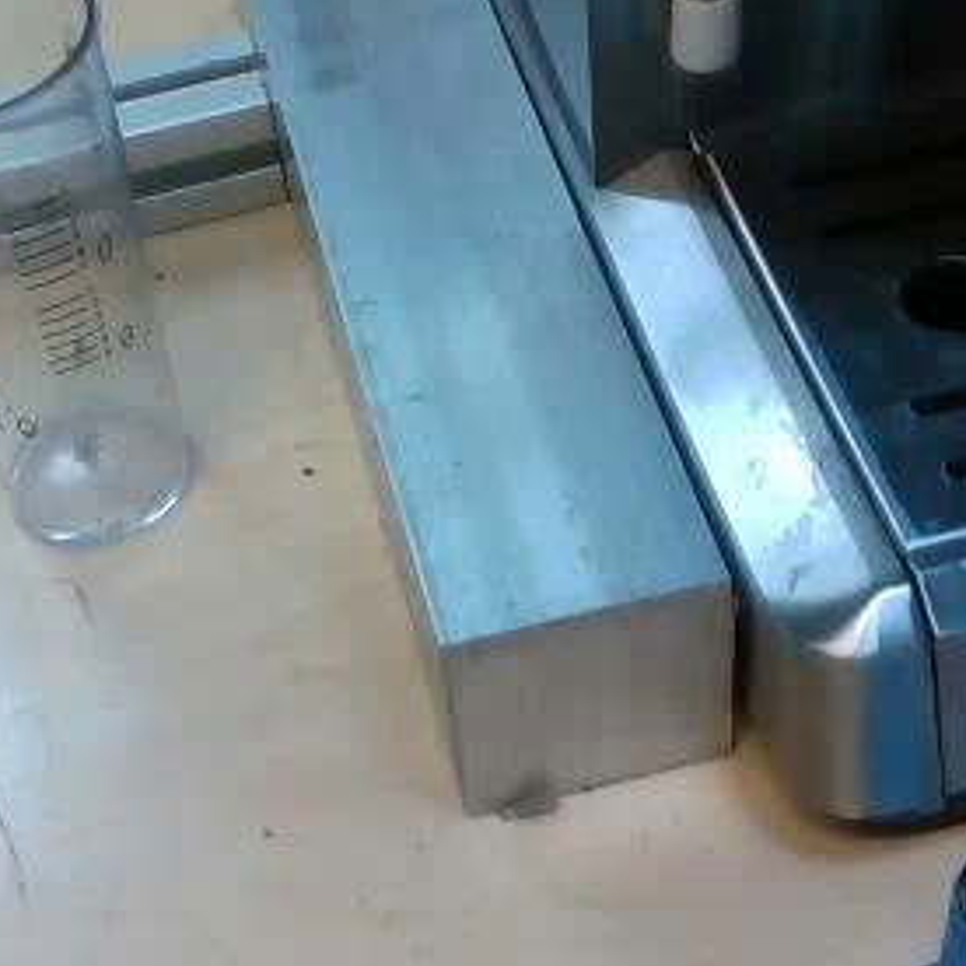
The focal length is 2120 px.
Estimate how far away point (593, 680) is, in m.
0.37
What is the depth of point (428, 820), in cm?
39.3
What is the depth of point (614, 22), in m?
0.39
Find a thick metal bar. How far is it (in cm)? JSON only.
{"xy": [565, 565], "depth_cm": 36.0}
